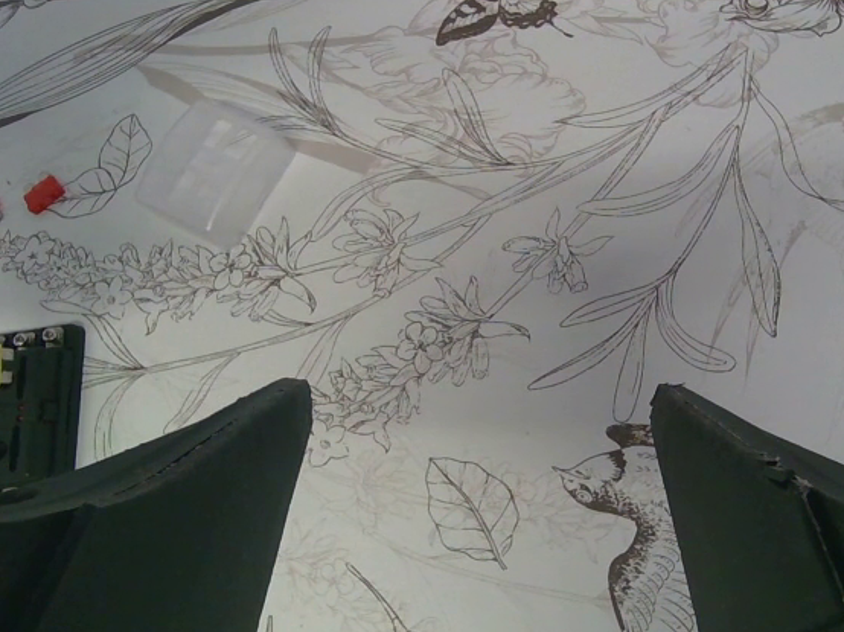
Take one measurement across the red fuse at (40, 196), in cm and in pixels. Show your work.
Physical size ≈ 2.0 cm
Edges: (27, 206), (59, 183)
Size in the image = √((59 - 27)² + (206 - 183)²) = 39 px
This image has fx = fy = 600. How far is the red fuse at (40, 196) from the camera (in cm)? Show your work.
Depth = focal length · physical size / size in the image = 600 · 2.0 / 39 = 30.8 cm
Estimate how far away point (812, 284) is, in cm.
24.0
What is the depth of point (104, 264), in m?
0.29
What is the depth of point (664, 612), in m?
0.22
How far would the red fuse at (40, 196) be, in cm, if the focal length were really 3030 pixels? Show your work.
Depth = focal length · physical size / size in the image = 3030 · 2.0 / 39 = 155.4 cm
